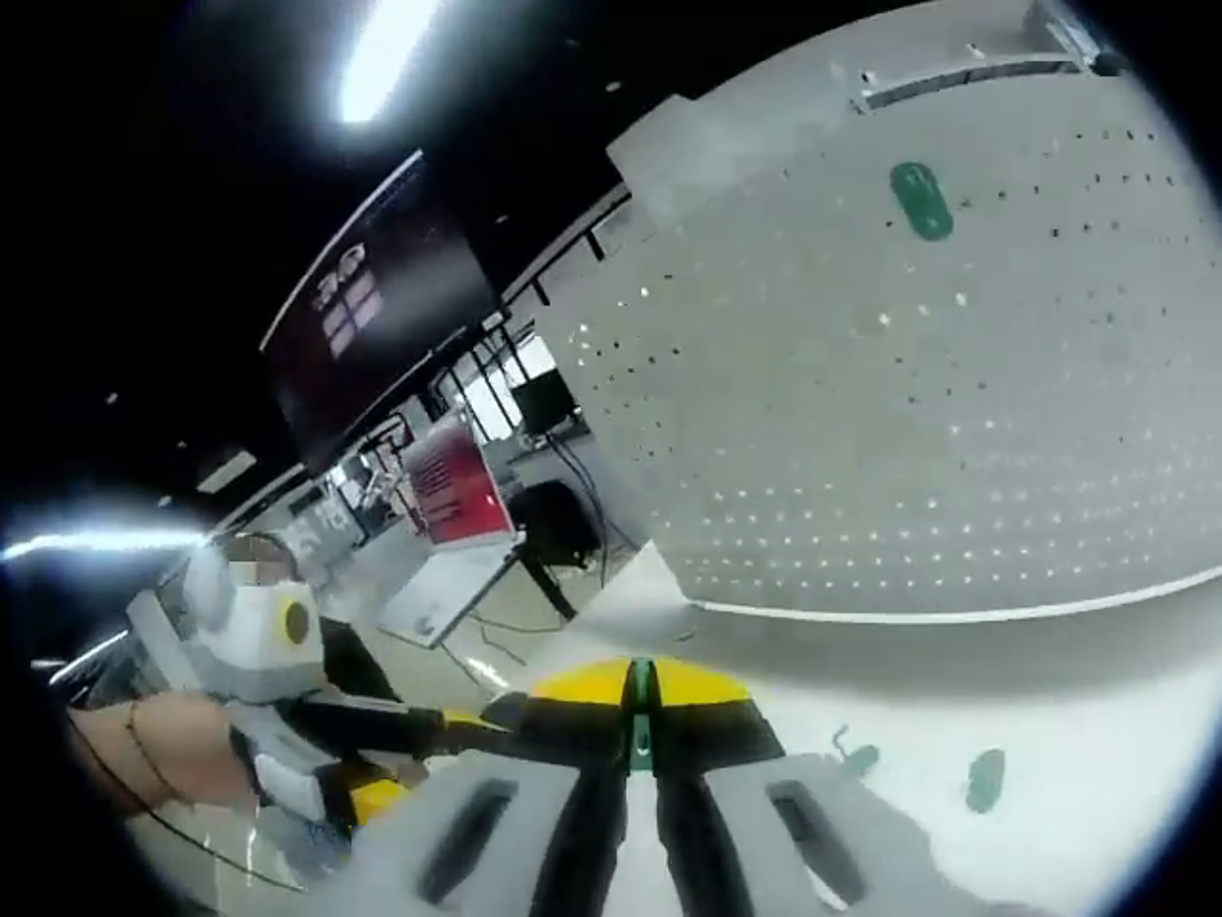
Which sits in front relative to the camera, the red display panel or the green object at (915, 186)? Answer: The green object
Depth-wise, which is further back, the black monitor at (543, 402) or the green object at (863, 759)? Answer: The black monitor
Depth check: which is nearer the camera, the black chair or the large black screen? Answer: The large black screen
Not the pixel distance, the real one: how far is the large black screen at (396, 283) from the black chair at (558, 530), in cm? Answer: Roughly 223.5 cm
